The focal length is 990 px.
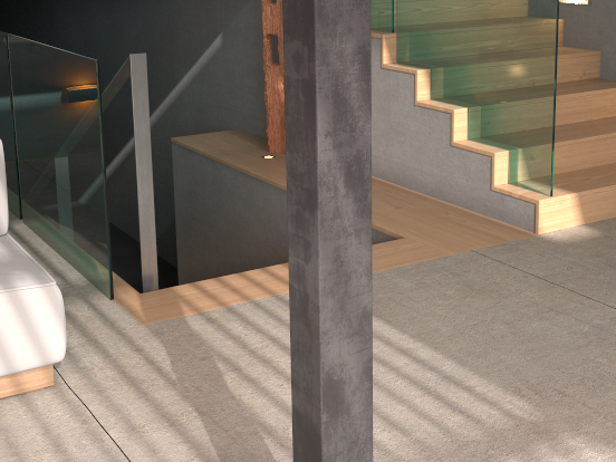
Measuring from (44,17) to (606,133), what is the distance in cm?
789

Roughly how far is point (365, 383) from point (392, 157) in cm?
377

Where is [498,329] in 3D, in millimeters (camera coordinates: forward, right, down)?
(3683, 701, 360)

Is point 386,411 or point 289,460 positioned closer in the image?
point 289,460

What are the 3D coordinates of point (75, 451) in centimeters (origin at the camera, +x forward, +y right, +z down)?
(290, -67, 63)

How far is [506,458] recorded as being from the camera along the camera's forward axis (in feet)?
9.26

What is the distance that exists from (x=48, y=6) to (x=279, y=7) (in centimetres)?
573

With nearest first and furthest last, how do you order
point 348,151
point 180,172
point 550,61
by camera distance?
point 348,151 < point 550,61 < point 180,172

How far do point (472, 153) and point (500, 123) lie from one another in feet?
0.72

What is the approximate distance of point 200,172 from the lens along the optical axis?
678cm

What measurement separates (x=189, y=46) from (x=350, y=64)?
6310 millimetres

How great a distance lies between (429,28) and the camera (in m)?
5.34

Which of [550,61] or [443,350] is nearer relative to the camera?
[443,350]

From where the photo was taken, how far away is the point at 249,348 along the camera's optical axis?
11.7ft

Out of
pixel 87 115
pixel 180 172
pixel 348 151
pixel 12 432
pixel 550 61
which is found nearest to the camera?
pixel 348 151

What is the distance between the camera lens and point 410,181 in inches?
221

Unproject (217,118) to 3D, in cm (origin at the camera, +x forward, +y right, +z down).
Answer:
(770, -71, -88)

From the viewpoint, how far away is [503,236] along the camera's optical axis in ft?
15.6

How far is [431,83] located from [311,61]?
146 inches

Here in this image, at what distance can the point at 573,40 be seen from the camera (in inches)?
245

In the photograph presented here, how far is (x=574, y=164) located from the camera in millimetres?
5234

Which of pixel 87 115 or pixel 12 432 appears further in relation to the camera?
pixel 87 115

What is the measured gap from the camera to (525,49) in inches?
186
